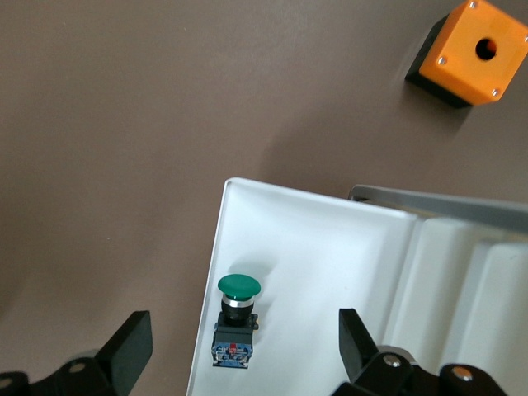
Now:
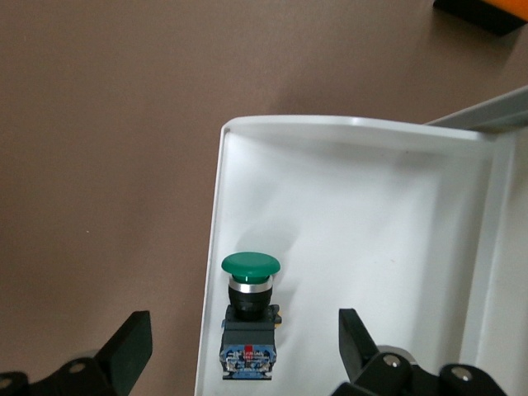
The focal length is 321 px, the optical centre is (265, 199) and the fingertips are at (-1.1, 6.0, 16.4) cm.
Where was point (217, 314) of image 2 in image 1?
[211, 317]
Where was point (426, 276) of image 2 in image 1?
[369, 301]
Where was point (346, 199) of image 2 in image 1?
[315, 241]
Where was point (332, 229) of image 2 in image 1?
[302, 262]
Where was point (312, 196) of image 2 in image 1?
[289, 237]
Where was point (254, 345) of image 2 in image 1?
[237, 343]
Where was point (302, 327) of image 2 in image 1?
[273, 331]
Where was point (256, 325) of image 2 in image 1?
[240, 329]
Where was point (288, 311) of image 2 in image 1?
[264, 319]
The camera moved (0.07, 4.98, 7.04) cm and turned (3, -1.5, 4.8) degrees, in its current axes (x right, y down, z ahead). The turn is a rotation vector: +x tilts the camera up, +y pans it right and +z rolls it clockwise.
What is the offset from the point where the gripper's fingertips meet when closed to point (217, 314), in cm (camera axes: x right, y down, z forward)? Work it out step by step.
Match in image 1: (211, 317)
Lens distortion: small
With the camera's turn undone = (211, 317) rotated by (-3, 1.5, -4.8) degrees = (229, 340)
Disparity in y = 340 - 314 = 26 px
Pixels from centre = 340 - 199 = 141 px
Depth = (focal length × move down - pixels from centre × move ahead) / disparity = (321 × 4.98 - 141 × 7.04) / 26 = (1598.58 - 992.64) / 26 = 605.94 / 26 = 23.3 cm
Right of the camera = (x - centre x) × depth / focal length = (217 - 265) × 23.3 / 321 = -3.5 cm
Down from the camera = (y - centre y) × depth / focal length = (314 - 199) × 23.3 / 321 = 8.3 cm
Offset = (right, down, depth) - fingertips = (-3.5, 8.3, 23.3) - (-1.1, 6.0, 16.4) = (-2.4, 2.3, 6.9) cm
If I closed now, would that point be between the fingertips? no
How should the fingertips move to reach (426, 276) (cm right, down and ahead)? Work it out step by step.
Match in image 1: (369, 301)
Lens distortion: small
With the camera's turn undone = (369, 301) rotated by (-3, 1.5, -4.8) degrees = (389, 311)
Disparity in x = 389 - 426 = -37 px
Pixels from centre = 389 - 265 = 124 px
Depth = (focal length × move right - pixels from centre × move ahead) / disparity = (321 × 0.07 - 124 × 7.04) / (-37) = (22.47 - 872.96) / (-37) = -850.49 / (-37) = 23.0 cm
Right of the camera = (x - centre x) × depth / focal length = (426 - 265) × 23.0 / 321 = 11.5 cm
Down from the camera = (y - centre y) × depth / focal length = (276 - 199) × 23.0 / 321 = 5.5 cm
Offset = (right, down, depth) - fingertips = (11.5, 5.5, 23.0) - (-1.1, 6.0, 16.4) = (12.6, -0.5, 6.6) cm
If I closed now, would that point be between the fingertips? no
